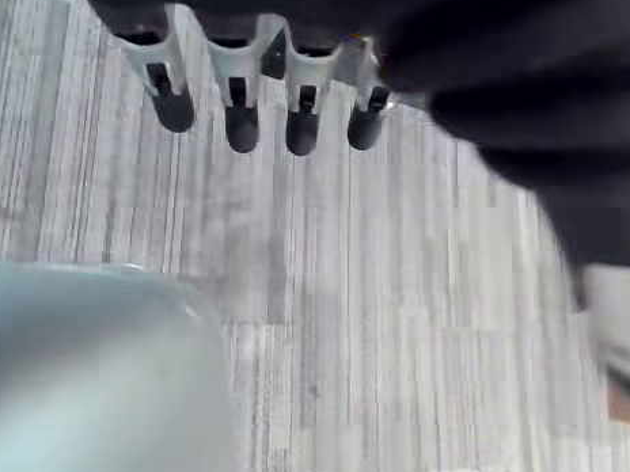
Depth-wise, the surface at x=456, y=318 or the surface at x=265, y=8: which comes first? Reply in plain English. Comparing how far the surface at x=456, y=318 and the surface at x=265, y=8 are from the camera, the nearer is the surface at x=265, y=8.
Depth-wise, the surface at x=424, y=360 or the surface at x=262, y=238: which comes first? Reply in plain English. Comparing how far the surface at x=424, y=360 and the surface at x=262, y=238 are from the camera, the nearer is the surface at x=262, y=238.
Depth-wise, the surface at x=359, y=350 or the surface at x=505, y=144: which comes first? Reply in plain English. Comparing how far the surface at x=359, y=350 and the surface at x=505, y=144 are from the camera, the nearer is the surface at x=505, y=144.
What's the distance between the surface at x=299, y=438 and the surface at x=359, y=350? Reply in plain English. The distance from the surface at x=299, y=438 to the surface at x=359, y=350 is 16.3 cm.
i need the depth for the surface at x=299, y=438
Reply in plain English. Measured from the camera, the surface at x=299, y=438 is 61.1 cm away.
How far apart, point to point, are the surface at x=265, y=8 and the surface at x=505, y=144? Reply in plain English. Measured point to point, the surface at x=265, y=8 and the surface at x=505, y=144 are 4.0 cm apart.
